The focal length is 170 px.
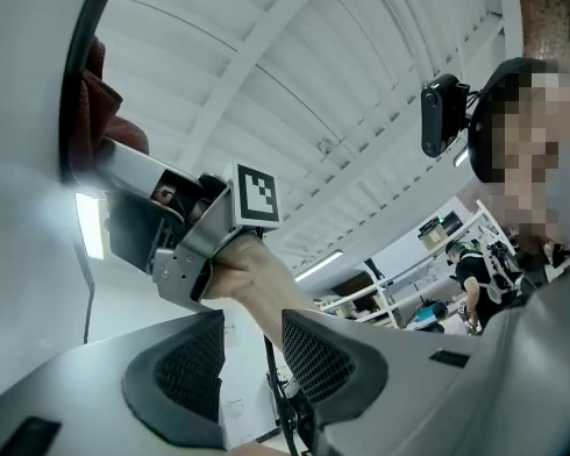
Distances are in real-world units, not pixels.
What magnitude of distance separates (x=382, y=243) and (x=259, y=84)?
3.708 m

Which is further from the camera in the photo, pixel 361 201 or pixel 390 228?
pixel 390 228

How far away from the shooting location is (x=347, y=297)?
3205 mm

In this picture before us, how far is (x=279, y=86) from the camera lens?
3.352ft

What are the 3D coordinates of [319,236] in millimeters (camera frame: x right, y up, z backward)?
(610, -156, -3136)

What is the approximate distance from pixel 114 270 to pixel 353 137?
3.409m

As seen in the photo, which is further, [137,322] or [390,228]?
[390,228]

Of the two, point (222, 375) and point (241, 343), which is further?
point (241, 343)

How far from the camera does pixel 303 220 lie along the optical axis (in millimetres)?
2269

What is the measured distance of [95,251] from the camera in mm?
1197

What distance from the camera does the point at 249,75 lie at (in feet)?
2.938

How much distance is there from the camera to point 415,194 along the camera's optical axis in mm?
2823

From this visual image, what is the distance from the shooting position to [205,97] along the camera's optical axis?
0.907m

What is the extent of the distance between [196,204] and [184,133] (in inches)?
51.67

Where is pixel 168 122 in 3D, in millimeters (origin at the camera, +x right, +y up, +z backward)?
(-803, 752, -942)

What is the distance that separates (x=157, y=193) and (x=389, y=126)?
7.108ft

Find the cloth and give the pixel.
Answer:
(95,101)

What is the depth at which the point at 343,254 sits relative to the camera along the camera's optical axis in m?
3.728
